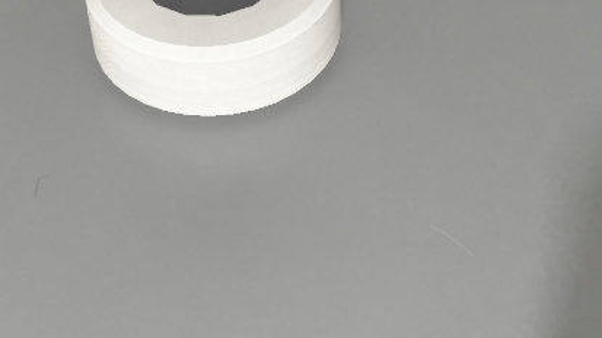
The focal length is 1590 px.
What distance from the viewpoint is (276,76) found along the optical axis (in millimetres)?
578

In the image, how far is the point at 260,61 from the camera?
569 mm

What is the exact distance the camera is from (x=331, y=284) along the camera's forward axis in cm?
53.4

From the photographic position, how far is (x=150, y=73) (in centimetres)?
57.5

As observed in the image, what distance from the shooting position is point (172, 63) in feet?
1.86

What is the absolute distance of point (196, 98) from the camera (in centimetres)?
57.8

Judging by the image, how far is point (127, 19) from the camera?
0.57 meters
